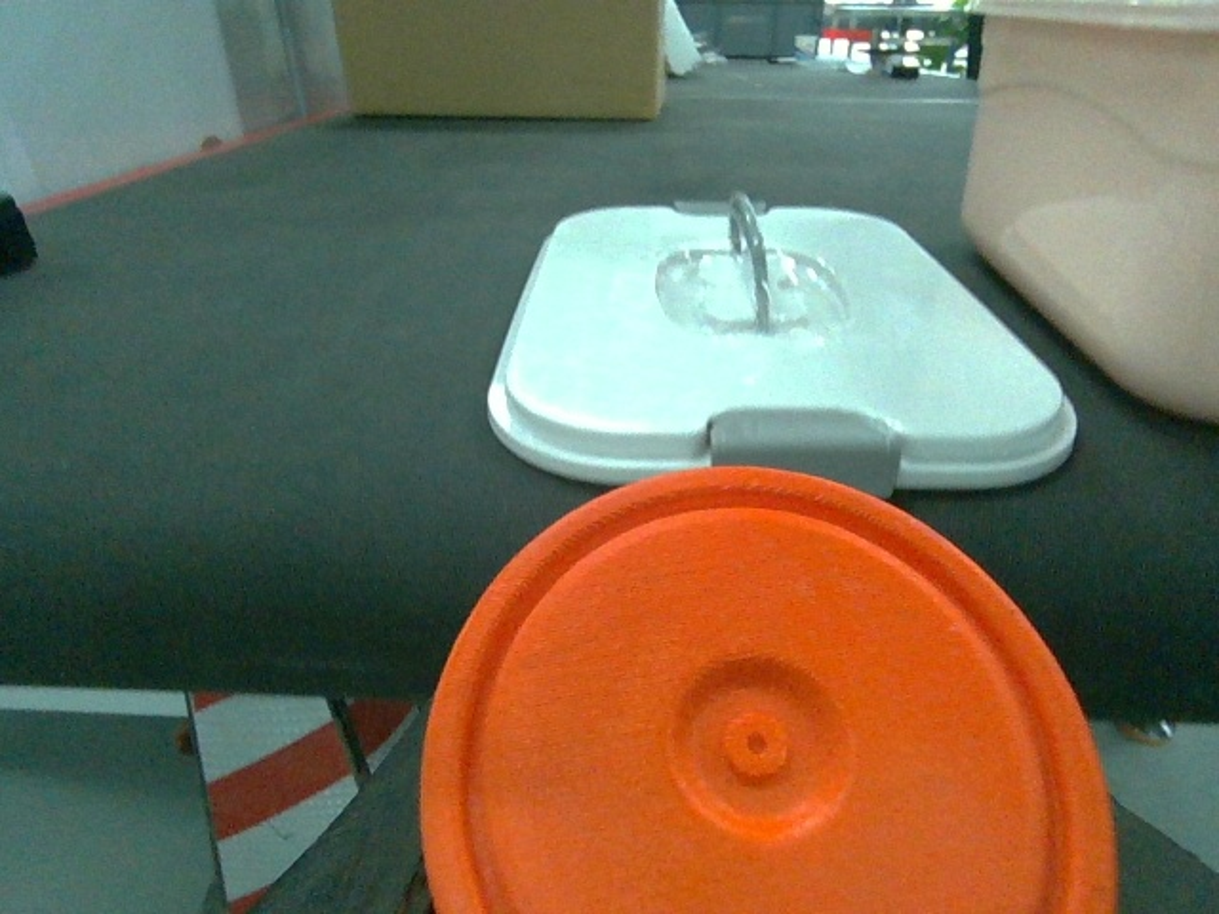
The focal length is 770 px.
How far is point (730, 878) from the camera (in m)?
0.06
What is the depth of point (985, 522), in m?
0.27
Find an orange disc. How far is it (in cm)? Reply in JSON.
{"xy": [743, 694], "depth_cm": 6.5}
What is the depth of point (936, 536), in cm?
6.6
